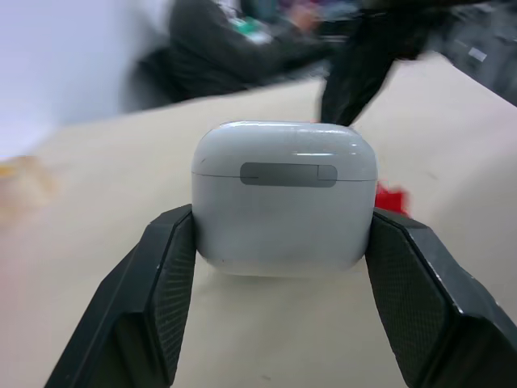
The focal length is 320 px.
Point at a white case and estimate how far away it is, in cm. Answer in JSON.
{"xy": [284, 190], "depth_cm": 8.7}
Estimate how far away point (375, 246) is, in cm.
9.3
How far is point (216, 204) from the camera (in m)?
0.089
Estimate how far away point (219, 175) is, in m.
0.087
